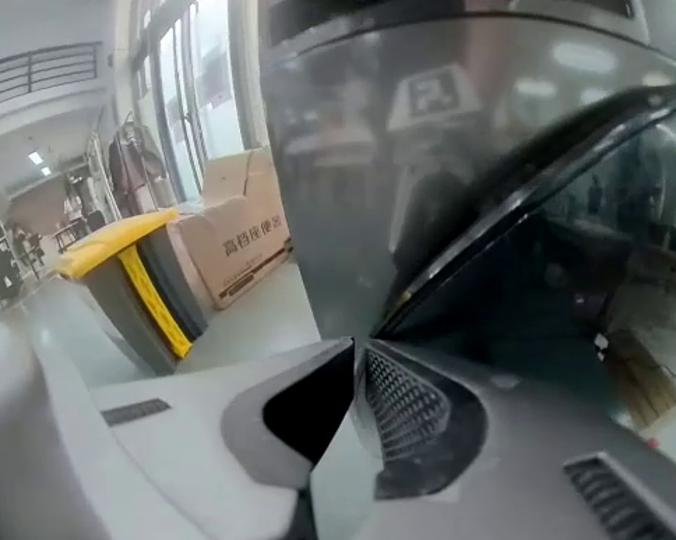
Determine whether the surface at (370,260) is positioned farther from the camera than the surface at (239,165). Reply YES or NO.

NO

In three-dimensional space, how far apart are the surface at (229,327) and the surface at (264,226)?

0.571 meters

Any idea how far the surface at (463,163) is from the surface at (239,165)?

1.227 meters

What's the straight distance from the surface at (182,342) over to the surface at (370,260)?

1.016 meters

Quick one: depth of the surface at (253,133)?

1.411 meters

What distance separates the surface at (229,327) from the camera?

0.952 meters

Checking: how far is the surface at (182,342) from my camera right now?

0.809 meters

